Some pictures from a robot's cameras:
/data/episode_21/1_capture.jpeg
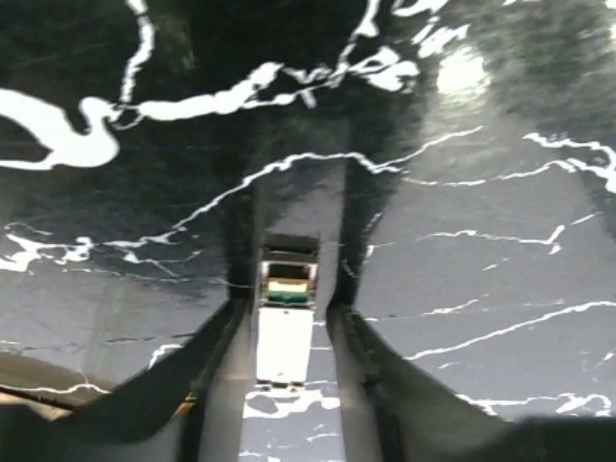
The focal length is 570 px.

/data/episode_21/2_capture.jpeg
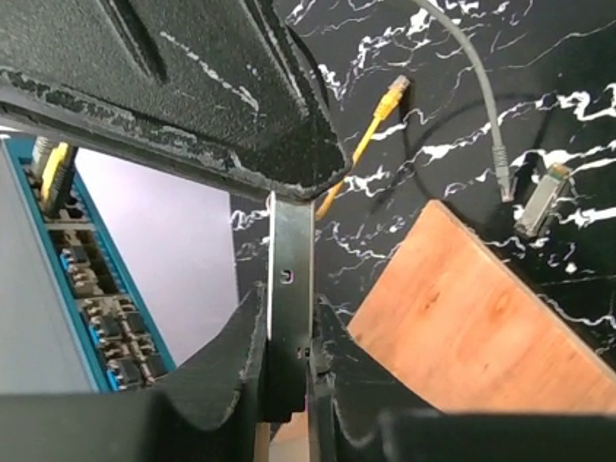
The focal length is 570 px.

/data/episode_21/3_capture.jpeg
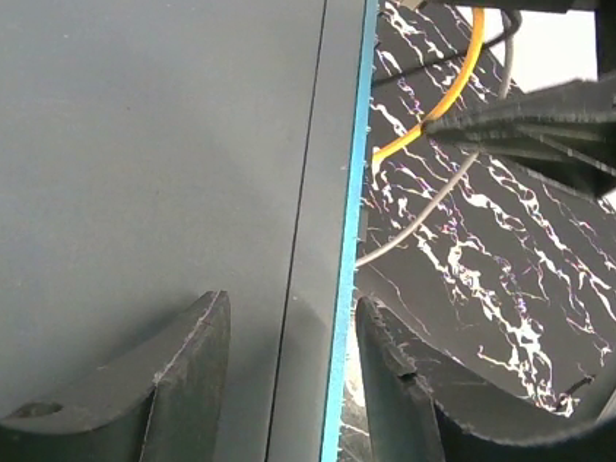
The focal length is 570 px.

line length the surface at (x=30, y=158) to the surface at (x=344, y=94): 101 mm
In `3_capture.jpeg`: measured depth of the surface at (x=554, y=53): 745 mm
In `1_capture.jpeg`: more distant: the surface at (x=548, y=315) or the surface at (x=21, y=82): The surface at (x=548, y=315)
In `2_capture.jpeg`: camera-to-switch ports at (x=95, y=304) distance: 285 mm
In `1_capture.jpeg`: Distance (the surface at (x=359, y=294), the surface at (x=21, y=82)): 88 mm
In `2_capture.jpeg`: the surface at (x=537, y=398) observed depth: 413 mm
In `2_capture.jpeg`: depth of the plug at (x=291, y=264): 108 mm
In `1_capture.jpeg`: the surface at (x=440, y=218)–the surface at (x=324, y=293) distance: 38 mm
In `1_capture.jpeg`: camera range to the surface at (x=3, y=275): 142 mm
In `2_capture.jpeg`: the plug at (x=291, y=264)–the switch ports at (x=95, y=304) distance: 207 mm
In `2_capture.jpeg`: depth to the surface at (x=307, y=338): 109 mm
